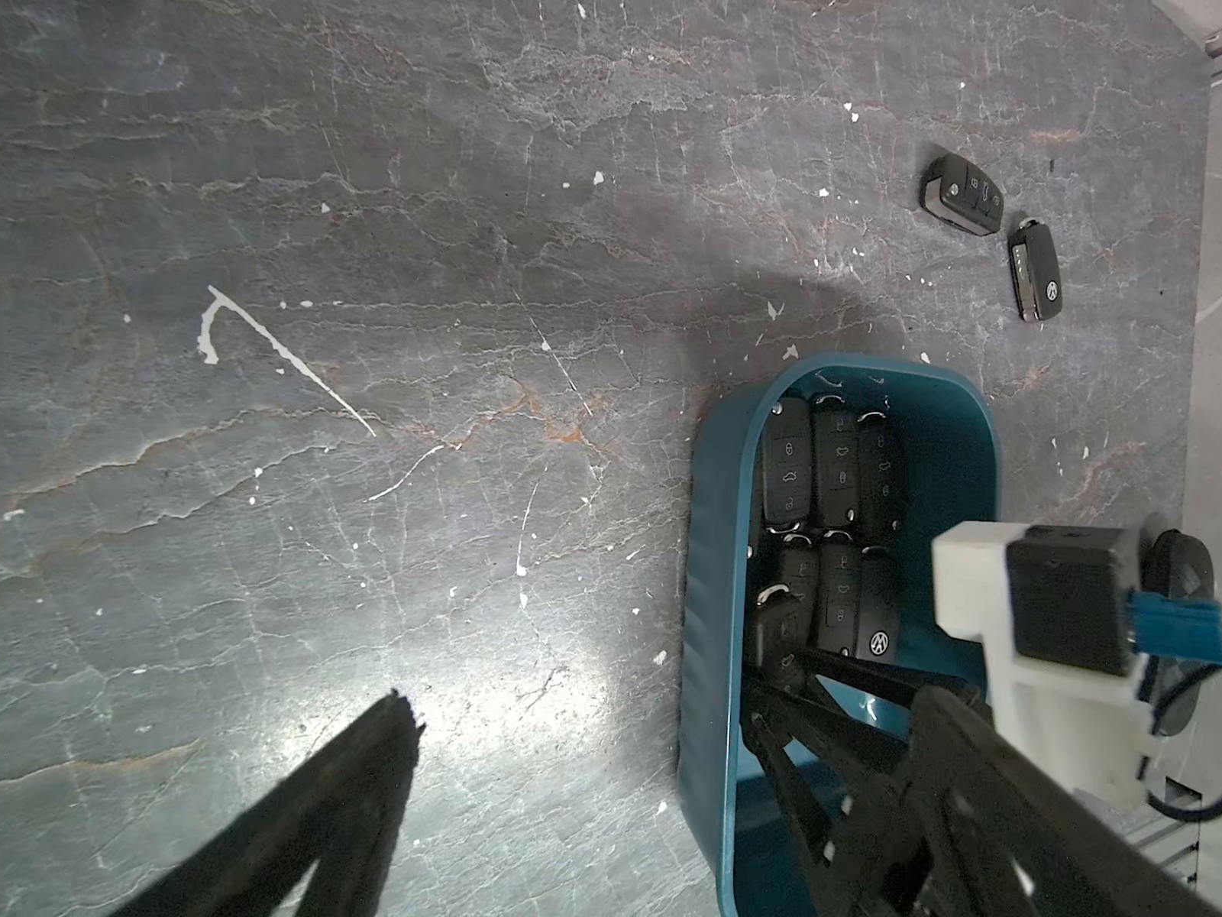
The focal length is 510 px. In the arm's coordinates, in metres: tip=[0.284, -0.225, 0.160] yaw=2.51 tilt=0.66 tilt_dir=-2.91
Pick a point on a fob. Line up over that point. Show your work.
Fob: pixel (961, 196)
Where the gripper would land: (511, 567)
Gap right in the image ≈ 0.268 m
Gap up in the image ≈ 0.197 m
Image right, in the arm's axes = (cos(yaw), sin(yaw)) = (cos(2.51), sin(2.51)) = (-0.807, 0.590)
Image up, in the arm's axes = (-sin(yaw), cos(yaw)) = (-0.590, -0.807)
Move = gap right × image right + gap up × image up = 0.268 × (-0.807, 0.590) + 0.197 × (-0.590, -0.807) = (-0.333, -0.001) m
Goal = tip + move = (0.284, -0.225) + (-0.333, -0.001) = (-0.049, -0.226) m
Distance to move = √((-0.333)² + (-0.001)²) = 0.333 m
Lined up before the move (within 0.02 m)? 0.333 ≥ 0.02, so no
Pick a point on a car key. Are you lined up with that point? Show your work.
Car key: pixel (788, 425)
Where the gripper would land: (511, 567)
Gap right in the image ≈ 0.135 m
Gap up in the image ≈ 0.061 m
Image right, in the arm's axes = (cos(yaw), sin(yaw)) = (cos(2.51), sin(2.51)) = (-0.807, 0.590)
Image up, in the arm's axes = (-sin(yaw), cos(yaw)) = (-0.590, -0.807)
Move = gap right × image right + gap up × image up = 0.135 × (-0.807, 0.590) + 0.061 × (-0.590, -0.807) = (-0.145, 0.030) m
Goal = tip + move = (0.284, -0.225) + (-0.145, 0.030) = (0.139, -0.195) m
Distance to move = √((-0.145)² + 0.030²) = 0.148 m
Lined up (within 0.02 m)? 0.148 ≥ 0.02, so no
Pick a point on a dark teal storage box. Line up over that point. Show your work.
Dark teal storage box: pixel (931, 399)
Where the gripper would land: (511, 567)
Gap right in the image ≈ 0.204 m
Gap up in the image ≈ 0.074 m
Image right, in the arm's axes = (cos(yaw), sin(yaw)) = (cos(2.51), sin(2.51)) = (-0.807, 0.590)
Image up, in the arm's axes = (-sin(yaw), cos(yaw)) = (-0.590, -0.807)
Move = gap right × image right + gap up × image up = 0.204 × (-0.807, 0.590) + 0.074 × (-0.590, -0.807) = (-0.208, 0.061) m
Goal = tip + move = (0.284, -0.225) + (-0.208, 0.061) = (0.076, -0.164) m
Distance to move = √((-0.208)² + 0.061²) = 0.217 m
Lined up before the move (within 0.02 m)? 0.217 ≥ 0.02, so no
